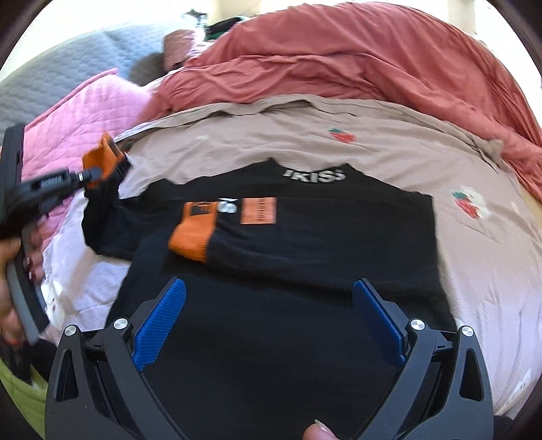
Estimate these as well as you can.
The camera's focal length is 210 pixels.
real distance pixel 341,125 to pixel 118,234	50.2 cm
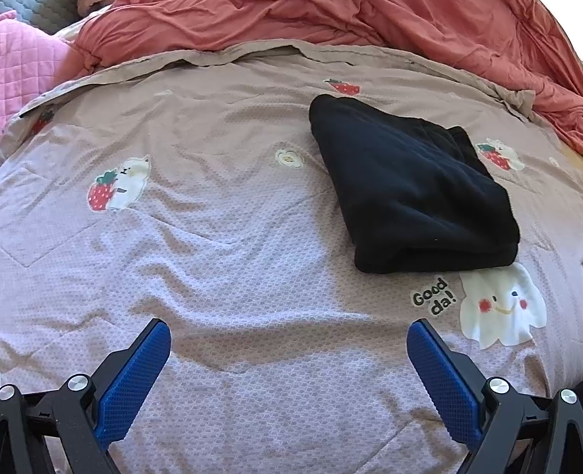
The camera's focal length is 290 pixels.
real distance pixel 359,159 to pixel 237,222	13.2 cm
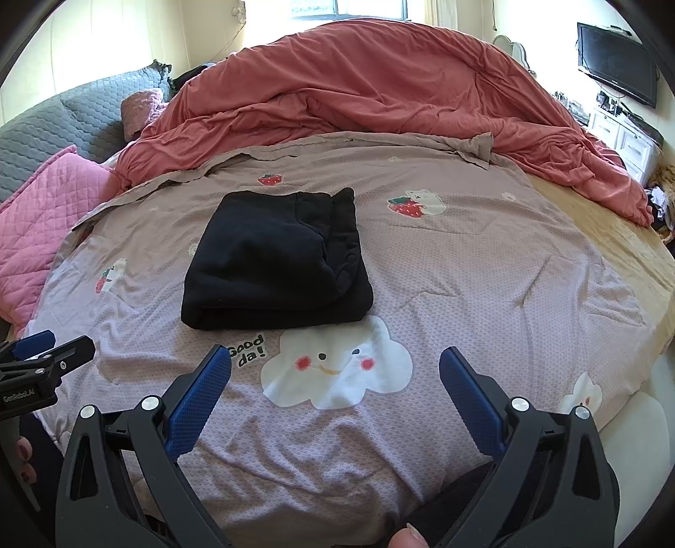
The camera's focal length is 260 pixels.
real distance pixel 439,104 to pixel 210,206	68.2 cm
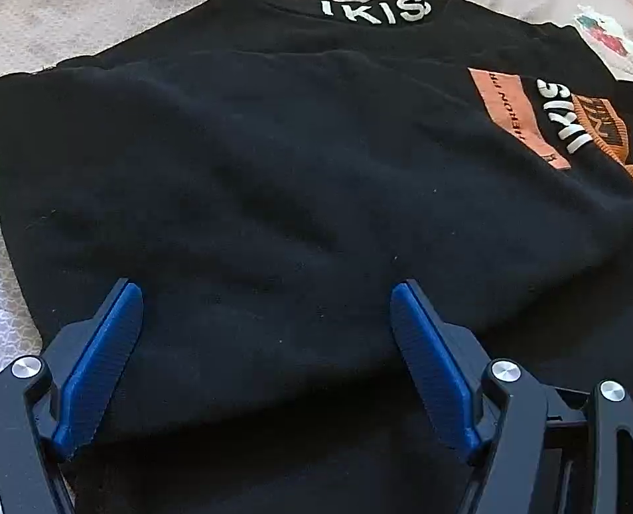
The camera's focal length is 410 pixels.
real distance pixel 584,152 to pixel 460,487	18.0 cm
